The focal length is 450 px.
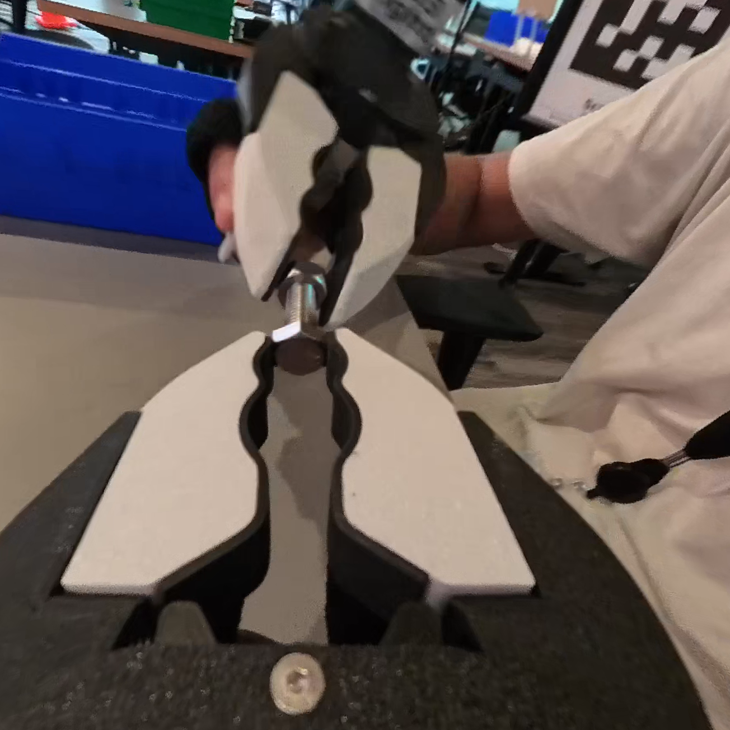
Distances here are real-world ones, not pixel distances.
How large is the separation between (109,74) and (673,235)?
1.891 ft

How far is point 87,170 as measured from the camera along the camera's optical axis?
344 mm

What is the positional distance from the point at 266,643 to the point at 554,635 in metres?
0.168

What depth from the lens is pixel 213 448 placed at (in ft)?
0.269

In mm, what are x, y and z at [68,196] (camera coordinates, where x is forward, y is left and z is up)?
(356, 258, 145)

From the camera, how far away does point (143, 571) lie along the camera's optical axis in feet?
0.196

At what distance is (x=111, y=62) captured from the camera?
46.1 cm

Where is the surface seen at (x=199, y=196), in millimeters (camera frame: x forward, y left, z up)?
(380, 149, 148)

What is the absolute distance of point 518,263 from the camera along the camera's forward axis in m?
0.930

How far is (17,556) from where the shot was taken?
0.059 meters

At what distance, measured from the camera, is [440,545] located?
70mm

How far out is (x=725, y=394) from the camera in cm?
34.0

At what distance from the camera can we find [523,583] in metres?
0.066

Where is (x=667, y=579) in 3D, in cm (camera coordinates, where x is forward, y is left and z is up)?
(32.9, -19.5, -14.3)
